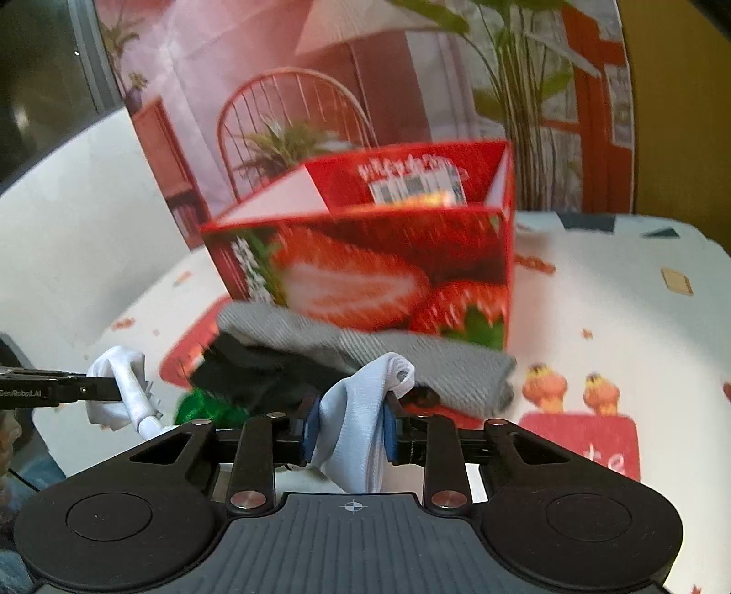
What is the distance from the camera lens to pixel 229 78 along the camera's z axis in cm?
60.0

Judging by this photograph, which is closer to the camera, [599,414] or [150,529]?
[150,529]

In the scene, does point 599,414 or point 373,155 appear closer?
point 599,414

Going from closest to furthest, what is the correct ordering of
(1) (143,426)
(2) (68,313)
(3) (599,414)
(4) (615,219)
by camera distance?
1. (3) (599,414)
2. (1) (143,426)
3. (4) (615,219)
4. (2) (68,313)

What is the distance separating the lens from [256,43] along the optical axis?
0.52 meters

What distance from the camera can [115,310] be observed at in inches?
44.60

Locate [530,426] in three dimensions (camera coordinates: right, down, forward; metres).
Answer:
(0.126, 0.075, 0.207)

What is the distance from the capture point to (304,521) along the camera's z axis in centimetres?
5.0

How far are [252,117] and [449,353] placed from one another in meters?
0.70

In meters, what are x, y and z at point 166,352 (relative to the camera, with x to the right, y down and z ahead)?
(-0.246, 0.045, 0.410)

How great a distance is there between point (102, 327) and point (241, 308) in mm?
1181

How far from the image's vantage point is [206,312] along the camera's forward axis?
0.46m

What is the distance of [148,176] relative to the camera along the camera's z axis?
3.318 feet

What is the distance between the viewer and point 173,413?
312mm

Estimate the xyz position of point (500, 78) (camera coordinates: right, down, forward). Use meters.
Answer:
(0.253, -0.404, 0.426)

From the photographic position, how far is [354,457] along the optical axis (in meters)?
0.11

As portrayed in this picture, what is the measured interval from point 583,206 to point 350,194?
42.9 cm

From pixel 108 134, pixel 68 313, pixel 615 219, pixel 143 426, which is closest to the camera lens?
pixel 143 426

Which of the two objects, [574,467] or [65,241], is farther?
[65,241]

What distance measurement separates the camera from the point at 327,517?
0.05 meters

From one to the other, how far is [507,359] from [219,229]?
28.5 centimetres

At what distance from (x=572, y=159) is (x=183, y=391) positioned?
685mm

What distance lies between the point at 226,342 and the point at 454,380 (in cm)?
21.0
